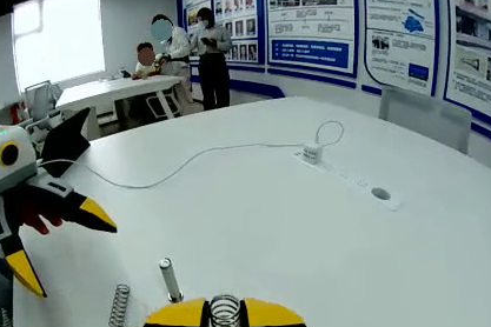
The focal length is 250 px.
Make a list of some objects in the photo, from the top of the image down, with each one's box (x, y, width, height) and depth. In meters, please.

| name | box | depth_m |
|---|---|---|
| white desk | [57, 75, 124, 63] | 1.872 |
| gray mesh chair | [25, 81, 30, 40] | 2.082 |
| white chair | [146, 88, 35, 32] | 2.334 |
| white power adapter | [303, 142, 20, 23] | 0.487 |
| metal pin | [159, 258, 25, 45] | 0.235 |

